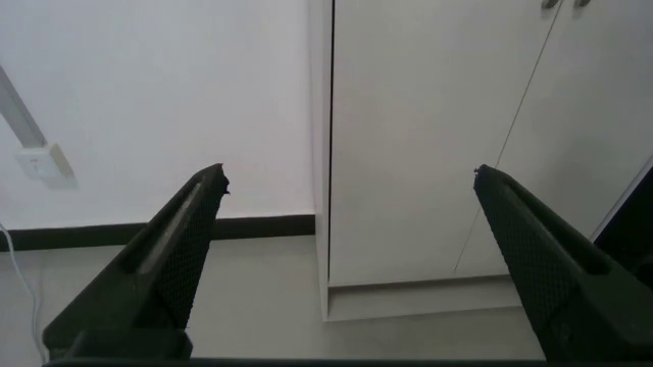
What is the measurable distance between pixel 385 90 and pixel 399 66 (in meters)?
0.028

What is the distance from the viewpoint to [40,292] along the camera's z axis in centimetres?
68.8

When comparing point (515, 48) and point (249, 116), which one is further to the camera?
point (249, 116)

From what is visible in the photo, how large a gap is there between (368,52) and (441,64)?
0.270 ft

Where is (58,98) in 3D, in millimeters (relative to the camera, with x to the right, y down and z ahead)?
(-468, -155, 575)

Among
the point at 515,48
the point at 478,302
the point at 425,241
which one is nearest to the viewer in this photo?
the point at 515,48

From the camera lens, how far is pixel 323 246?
0.510 m

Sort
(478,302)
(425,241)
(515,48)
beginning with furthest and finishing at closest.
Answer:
(478,302)
(425,241)
(515,48)

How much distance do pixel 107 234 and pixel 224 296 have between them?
1.017ft

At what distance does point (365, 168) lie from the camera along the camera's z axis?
1.370 ft

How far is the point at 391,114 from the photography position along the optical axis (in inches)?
14.89

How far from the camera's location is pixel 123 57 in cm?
55.0

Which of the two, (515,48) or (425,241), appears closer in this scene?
(515,48)

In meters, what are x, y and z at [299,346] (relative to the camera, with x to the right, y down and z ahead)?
(-0.047, 0.294, 0.606)

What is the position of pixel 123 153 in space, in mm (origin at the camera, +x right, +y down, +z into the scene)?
(-395, -65, 645)

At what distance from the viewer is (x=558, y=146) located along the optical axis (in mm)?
436

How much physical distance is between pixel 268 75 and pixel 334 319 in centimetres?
46.9

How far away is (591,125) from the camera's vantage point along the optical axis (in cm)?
42.2

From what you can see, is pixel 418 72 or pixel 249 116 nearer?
pixel 418 72

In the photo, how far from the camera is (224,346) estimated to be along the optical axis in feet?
1.994

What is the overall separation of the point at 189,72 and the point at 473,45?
45.8cm

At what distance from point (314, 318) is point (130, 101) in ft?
1.738

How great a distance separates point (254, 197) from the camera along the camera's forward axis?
73.4cm
